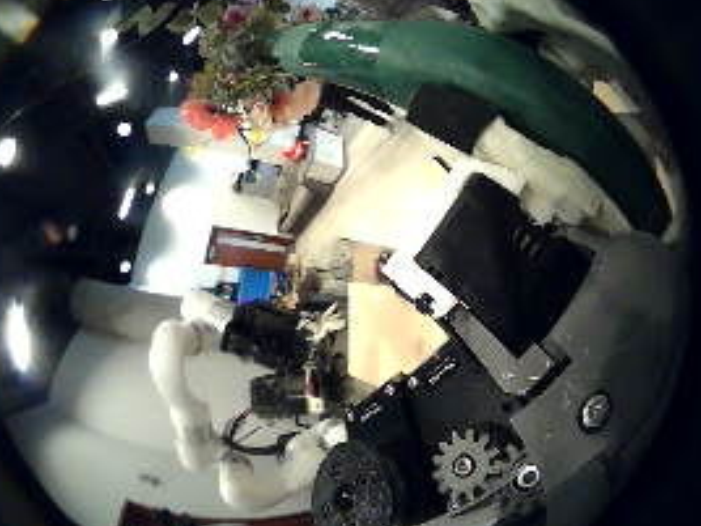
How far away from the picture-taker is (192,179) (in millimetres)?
3182

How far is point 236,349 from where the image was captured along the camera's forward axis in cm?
27.1

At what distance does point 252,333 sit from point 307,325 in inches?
3.67

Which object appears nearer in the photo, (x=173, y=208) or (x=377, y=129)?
(x=377, y=129)

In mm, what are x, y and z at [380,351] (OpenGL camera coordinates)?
(117, -331, -700)

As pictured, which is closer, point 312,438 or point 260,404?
point 260,404

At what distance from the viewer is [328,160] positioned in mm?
2681

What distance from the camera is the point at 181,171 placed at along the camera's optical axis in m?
3.066

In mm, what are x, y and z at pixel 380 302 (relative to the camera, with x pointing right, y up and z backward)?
(117, -150, -749)

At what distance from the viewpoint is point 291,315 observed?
32.8cm

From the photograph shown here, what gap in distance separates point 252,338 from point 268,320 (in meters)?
0.040

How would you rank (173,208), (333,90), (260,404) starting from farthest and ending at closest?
(173,208), (333,90), (260,404)

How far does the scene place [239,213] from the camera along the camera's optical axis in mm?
3731

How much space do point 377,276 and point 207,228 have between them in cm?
400.8

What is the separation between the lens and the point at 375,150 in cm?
221.5

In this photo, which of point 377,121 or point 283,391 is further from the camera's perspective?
point 377,121

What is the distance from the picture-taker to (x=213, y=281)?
3.165m

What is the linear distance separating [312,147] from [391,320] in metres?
2.916

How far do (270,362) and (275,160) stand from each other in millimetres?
4018

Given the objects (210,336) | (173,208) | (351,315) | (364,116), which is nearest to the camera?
(210,336)

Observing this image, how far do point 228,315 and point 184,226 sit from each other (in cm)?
404.7

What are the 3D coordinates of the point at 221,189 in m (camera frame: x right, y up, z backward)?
(-2.726, 1.594, -3.545)

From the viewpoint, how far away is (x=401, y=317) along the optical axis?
64.7 centimetres
